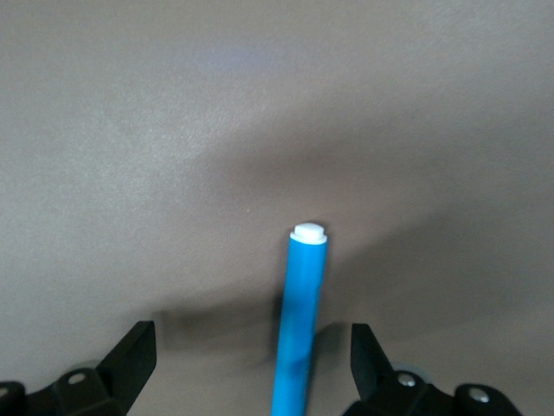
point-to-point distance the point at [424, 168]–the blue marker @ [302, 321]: 0.08 m
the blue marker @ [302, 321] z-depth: 0.14 m
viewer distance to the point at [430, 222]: 0.15 m
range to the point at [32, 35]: 0.14 m
